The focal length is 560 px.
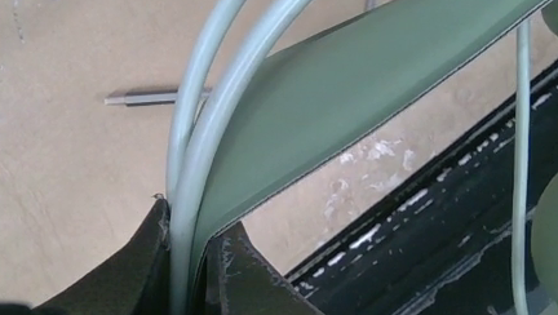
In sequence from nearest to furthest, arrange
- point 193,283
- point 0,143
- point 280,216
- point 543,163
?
point 193,283 < point 0,143 < point 280,216 < point 543,163

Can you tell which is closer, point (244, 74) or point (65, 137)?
point (244, 74)

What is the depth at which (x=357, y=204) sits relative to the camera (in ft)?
1.261

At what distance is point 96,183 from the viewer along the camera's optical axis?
33.7cm

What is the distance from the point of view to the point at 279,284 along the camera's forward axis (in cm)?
9.7

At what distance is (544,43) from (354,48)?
0.319 m

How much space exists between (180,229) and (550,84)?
1.188 ft

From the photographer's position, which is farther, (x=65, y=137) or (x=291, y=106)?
(x=65, y=137)

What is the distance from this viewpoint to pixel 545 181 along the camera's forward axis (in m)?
0.410

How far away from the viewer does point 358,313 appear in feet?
1.294

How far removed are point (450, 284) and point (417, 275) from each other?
0.025 m

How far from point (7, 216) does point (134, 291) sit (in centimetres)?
27.8

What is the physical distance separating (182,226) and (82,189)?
0.246 m

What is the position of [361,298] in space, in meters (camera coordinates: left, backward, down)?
(-0.055, -0.393, 0.096)

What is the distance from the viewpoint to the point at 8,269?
33.3 cm

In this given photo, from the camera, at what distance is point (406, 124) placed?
38.4cm

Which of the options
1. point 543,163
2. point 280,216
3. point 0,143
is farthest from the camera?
point 543,163

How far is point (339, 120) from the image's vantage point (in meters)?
0.116

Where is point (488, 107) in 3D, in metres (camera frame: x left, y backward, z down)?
(-0.145, -0.397, -0.035)

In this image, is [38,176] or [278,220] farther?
[278,220]

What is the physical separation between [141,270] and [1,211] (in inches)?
10.62

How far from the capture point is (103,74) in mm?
326

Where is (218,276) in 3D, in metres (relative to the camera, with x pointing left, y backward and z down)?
(0.011, -0.099, 0.021)
